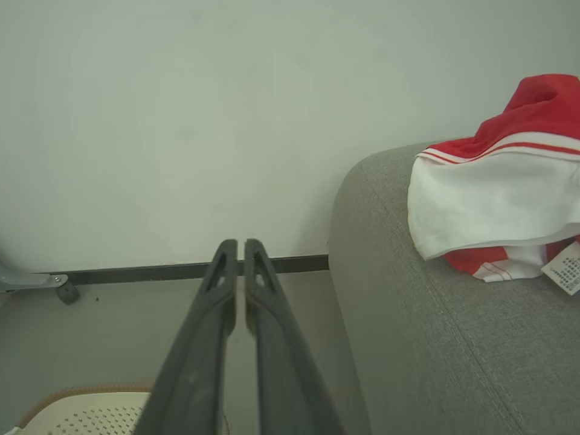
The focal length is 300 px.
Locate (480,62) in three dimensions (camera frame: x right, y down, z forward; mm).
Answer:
(296, -242, 508)

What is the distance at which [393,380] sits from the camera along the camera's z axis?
288 mm

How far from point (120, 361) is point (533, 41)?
0.92 metres

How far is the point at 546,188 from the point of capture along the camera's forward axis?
216mm

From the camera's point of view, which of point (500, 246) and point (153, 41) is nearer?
point (500, 246)

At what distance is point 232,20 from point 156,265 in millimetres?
559

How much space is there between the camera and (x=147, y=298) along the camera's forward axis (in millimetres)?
700

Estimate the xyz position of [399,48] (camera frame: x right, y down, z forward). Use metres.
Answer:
(0.167, -0.261, 0.494)

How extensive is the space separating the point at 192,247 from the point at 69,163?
31.6cm

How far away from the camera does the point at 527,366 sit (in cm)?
20.2

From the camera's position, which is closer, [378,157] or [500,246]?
[500,246]

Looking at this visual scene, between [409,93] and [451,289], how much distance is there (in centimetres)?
38.0

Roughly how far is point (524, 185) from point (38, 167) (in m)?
0.78

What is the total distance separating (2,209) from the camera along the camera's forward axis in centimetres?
61.6

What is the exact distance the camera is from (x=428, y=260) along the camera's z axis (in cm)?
29.8

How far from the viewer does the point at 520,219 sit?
8.74 inches

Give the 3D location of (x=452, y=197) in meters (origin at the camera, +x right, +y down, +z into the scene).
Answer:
(0.135, -0.016, 0.266)

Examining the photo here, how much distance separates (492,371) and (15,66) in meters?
0.77

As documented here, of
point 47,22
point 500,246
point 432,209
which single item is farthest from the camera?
point 47,22

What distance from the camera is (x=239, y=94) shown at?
0.52m

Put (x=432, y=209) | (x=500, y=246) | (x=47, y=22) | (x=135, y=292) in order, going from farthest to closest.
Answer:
(x=135, y=292)
(x=47, y=22)
(x=432, y=209)
(x=500, y=246)

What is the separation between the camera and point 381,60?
502 mm
